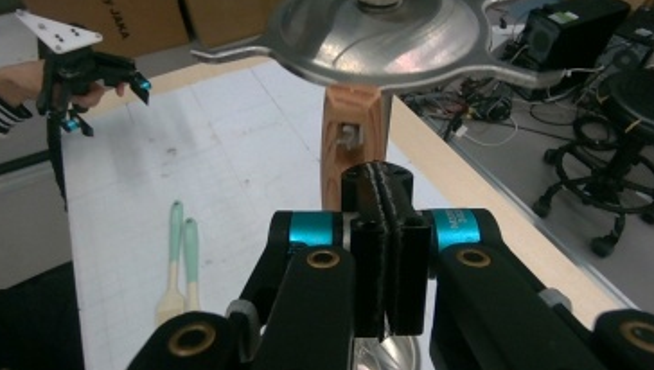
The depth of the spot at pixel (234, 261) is 0.52 m.
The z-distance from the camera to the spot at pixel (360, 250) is 0.08 m.
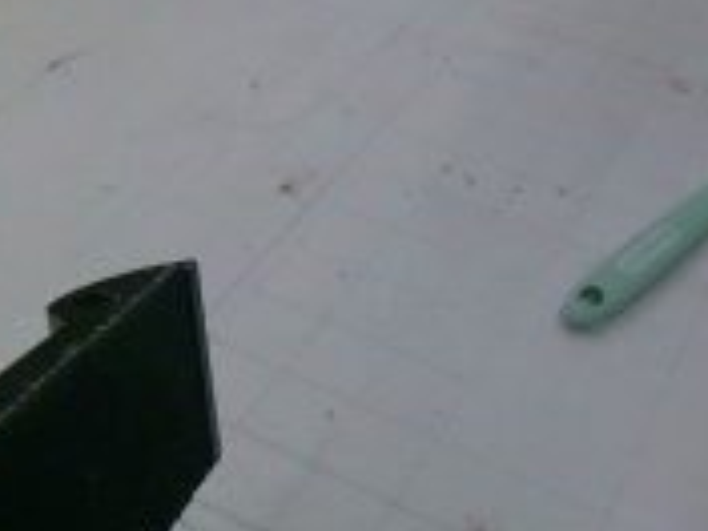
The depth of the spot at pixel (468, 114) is 0.31 m.
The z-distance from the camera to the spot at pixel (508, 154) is 0.29 m.
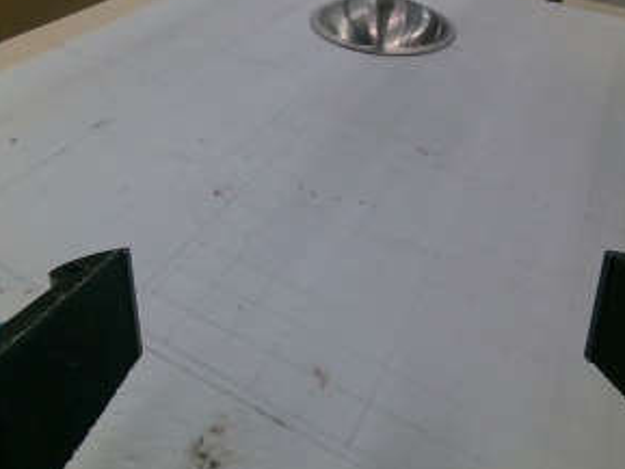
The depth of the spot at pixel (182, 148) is 0.32 m.
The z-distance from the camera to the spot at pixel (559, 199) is 0.30 m.
